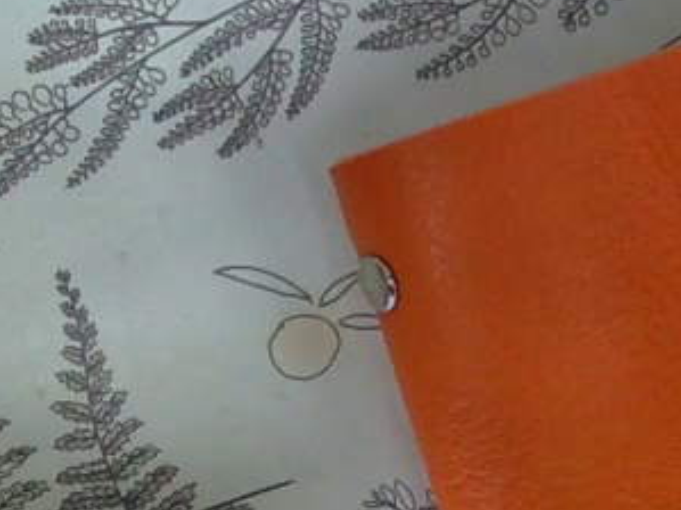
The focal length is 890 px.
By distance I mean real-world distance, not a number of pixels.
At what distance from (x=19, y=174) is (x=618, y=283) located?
0.070 meters

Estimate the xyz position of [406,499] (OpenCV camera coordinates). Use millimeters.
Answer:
(8, 29, 108)

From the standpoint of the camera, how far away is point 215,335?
0.107m

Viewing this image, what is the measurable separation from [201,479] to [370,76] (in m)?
0.053

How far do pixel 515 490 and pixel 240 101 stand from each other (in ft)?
0.178

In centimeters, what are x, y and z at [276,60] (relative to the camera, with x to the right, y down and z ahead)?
(-0.8, -2.4, 10.7)

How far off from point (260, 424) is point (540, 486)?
33mm

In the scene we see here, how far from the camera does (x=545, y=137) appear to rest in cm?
9.3

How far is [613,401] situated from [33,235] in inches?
2.70

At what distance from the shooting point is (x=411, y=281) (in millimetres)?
97

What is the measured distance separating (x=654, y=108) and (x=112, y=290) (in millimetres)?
64

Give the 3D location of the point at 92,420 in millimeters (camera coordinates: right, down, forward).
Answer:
(-30, 20, 106)

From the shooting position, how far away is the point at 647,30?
0.358ft

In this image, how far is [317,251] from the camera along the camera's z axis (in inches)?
4.23

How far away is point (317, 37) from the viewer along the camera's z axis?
107mm

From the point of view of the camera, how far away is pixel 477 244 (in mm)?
95

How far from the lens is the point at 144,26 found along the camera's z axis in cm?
10.6

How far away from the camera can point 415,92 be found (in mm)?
108
